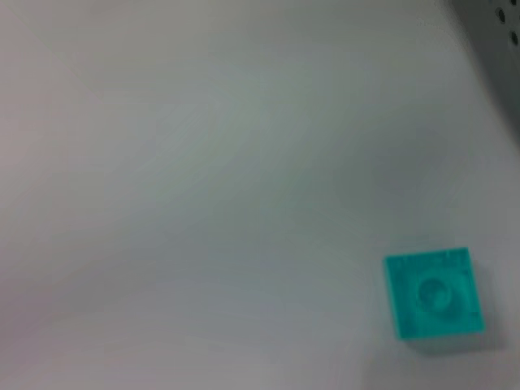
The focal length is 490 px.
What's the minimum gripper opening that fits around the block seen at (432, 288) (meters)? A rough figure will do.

0.03

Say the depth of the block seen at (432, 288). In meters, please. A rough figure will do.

0.20

